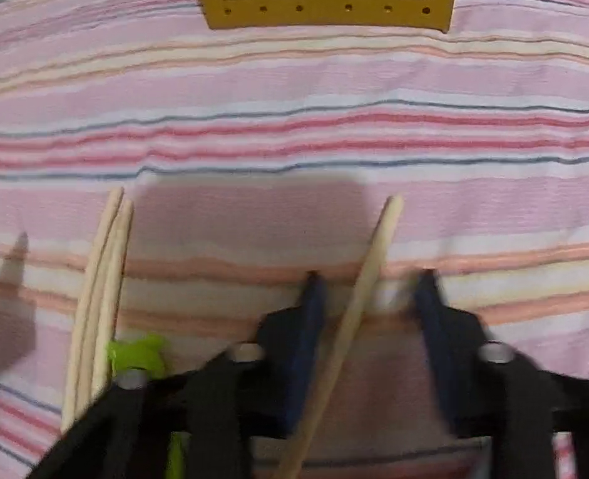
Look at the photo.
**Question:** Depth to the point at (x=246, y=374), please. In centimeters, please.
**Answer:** The camera is 8.0 centimeters from the point at (x=246, y=374).

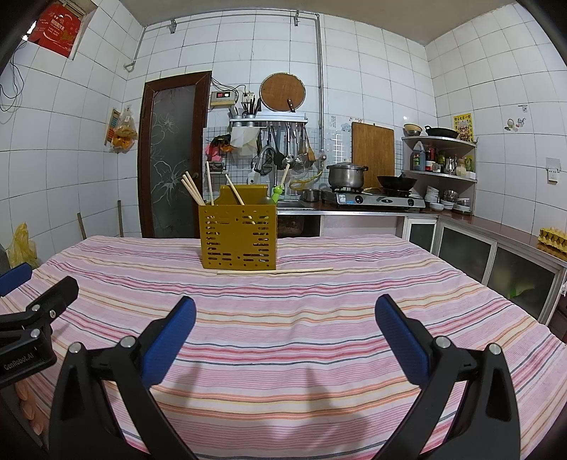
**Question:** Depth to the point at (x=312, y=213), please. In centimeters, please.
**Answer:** The camera is 118.5 centimeters from the point at (x=312, y=213).

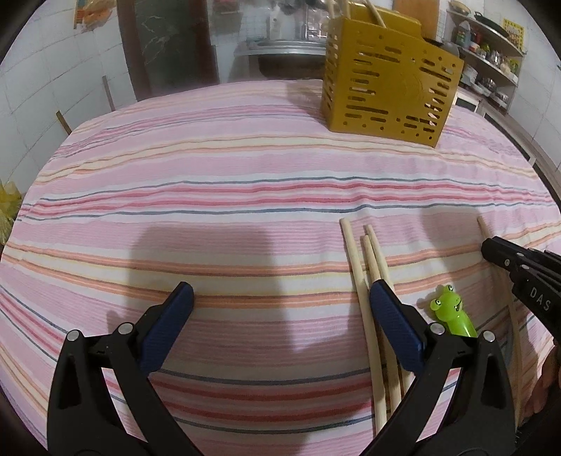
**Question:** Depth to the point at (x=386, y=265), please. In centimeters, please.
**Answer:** The camera is 12.2 centimeters from the point at (x=386, y=265).

